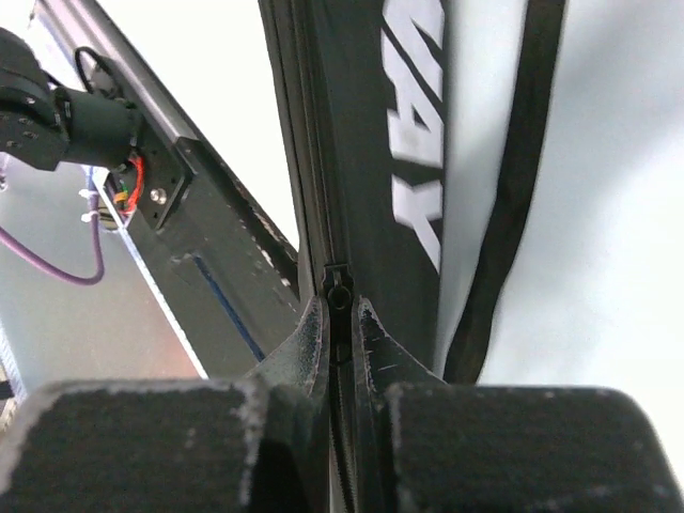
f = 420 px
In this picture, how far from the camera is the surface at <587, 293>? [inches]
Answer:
I'd say 7.6 in.
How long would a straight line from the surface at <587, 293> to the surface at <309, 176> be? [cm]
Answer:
Roughly 14.6 cm.
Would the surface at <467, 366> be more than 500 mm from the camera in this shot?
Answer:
No.
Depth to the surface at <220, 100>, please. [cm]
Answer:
33.6 cm or so.
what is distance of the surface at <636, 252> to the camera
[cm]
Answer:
About 18.2 cm from the camera.
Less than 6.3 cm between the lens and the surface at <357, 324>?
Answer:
No.
